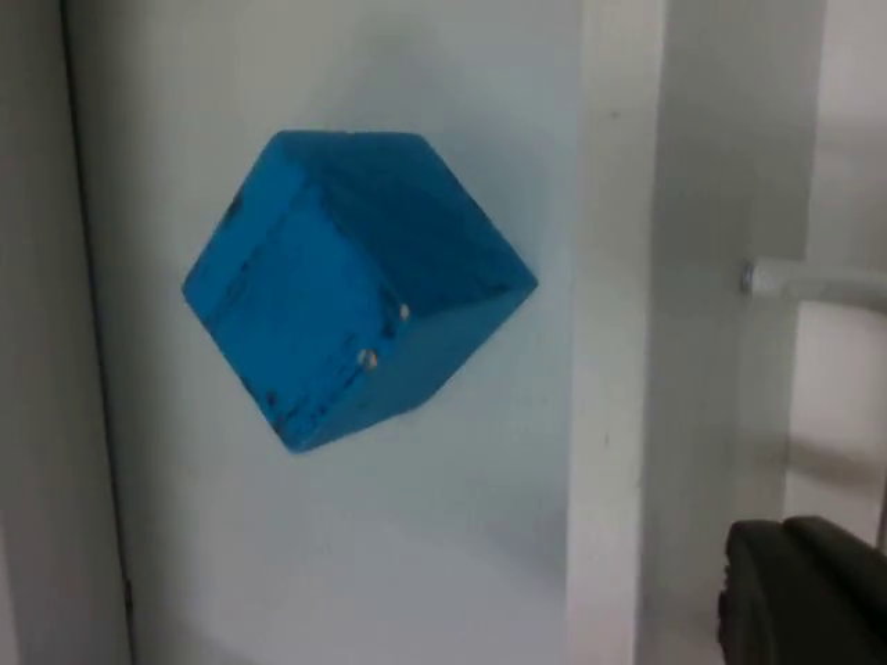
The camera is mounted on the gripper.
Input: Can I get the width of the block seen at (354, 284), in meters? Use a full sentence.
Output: Width-wise, the block seen at (354, 284) comes in at 0.071 meters.
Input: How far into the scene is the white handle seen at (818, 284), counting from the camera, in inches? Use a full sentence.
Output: Looking through the camera, the white handle seen at (818, 284) is about 6.2 inches away.
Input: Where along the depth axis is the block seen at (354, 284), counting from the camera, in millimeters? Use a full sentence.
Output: From the lens, the block seen at (354, 284) is about 171 millimeters away.
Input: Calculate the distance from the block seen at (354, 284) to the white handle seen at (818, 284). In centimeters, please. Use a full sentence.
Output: Taking depth into account, the block seen at (354, 284) and the white handle seen at (818, 284) are 8.8 centimeters apart.
